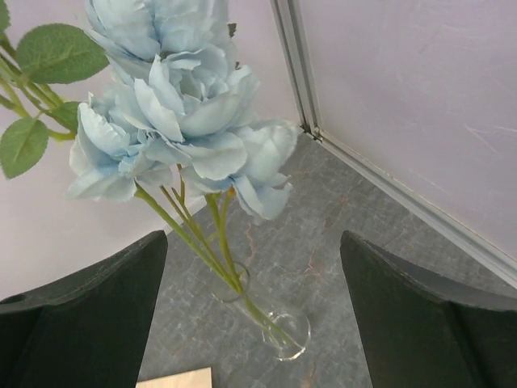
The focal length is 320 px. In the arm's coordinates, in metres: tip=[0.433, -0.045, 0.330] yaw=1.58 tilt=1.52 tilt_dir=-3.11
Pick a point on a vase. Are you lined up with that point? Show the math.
Vase: pixel (284, 325)
Going straight down, the gripper lands at: (335, 358)
Offset right in the picture: about -0.058 m
Offset up in the picture: about 0.041 m
Picture right, in the arm's axes = (cos(yaw), sin(yaw)) = (cos(1.58), sin(1.58)) = (-0.009, 1.000)
Picture up, in the arm's axes = (-sin(yaw), cos(yaw)) = (-1.000, -0.009)
Move = offset right * picture right + offset up * picture up = -0.058 * (-0.009, 1.000) + 0.041 * (-1.000, -0.009) = (-0.040, -0.058) m
Goal = tip + move = (0.433, -0.045) + (-0.040, -0.058) = (0.393, -0.103) m
Length of the move = sqrt((-0.040)^2 + (-0.058)^2) = 0.070 m
Lined up (within 0.02 m)? 0.070 >= 0.02, so no
